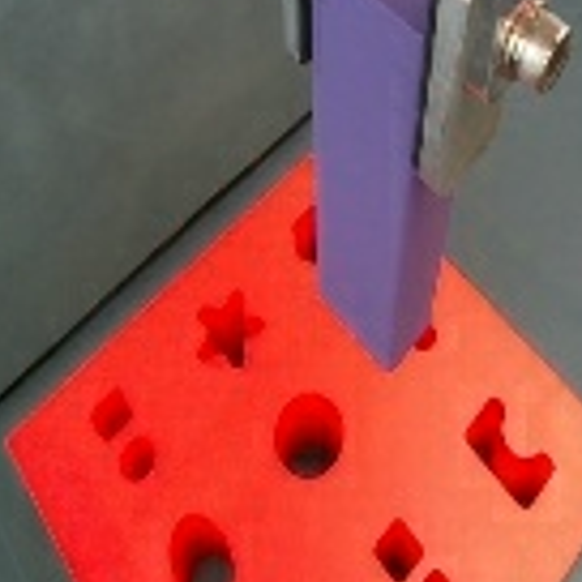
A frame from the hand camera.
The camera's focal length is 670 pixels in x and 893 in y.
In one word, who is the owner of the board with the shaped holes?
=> Unknown
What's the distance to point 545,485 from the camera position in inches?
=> 13.0 in.
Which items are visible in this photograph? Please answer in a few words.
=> Purple block, red board with holes, metal gripper parts, grey surfaces
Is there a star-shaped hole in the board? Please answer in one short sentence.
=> Yes, the board has a star-shaped hole.
